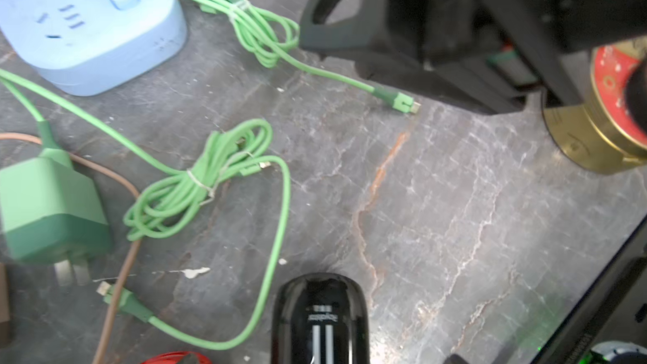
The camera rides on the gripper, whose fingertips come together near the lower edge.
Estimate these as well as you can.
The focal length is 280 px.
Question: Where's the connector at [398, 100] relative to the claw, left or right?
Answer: right

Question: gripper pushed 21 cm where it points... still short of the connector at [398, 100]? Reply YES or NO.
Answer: NO

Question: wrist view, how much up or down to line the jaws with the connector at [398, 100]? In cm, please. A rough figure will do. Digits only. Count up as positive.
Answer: +6

